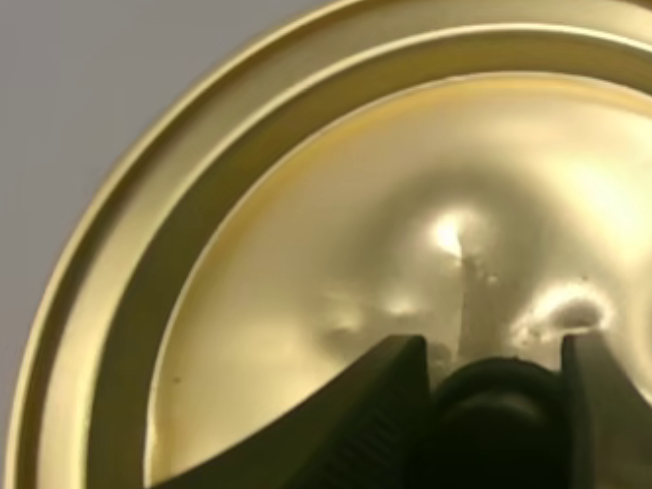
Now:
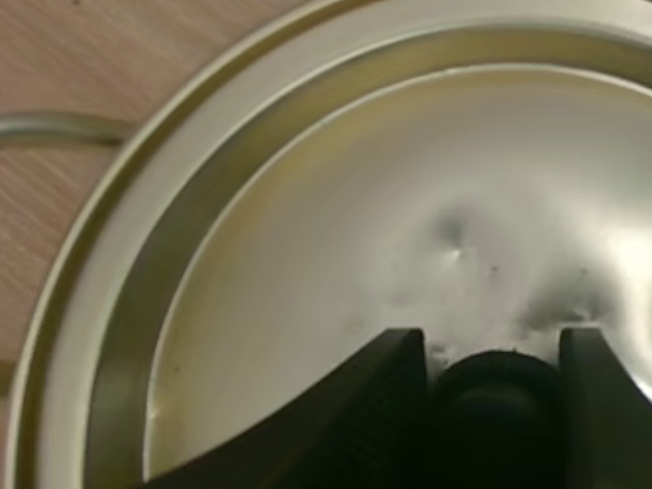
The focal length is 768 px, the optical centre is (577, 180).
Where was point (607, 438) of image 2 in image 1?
on the gripper
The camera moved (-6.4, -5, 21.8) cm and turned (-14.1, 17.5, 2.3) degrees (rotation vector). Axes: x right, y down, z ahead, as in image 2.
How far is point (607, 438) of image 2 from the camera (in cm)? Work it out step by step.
Match in image 1: it moves with the camera, so can't triangulate
Depth by eye ≈ 8.6 cm
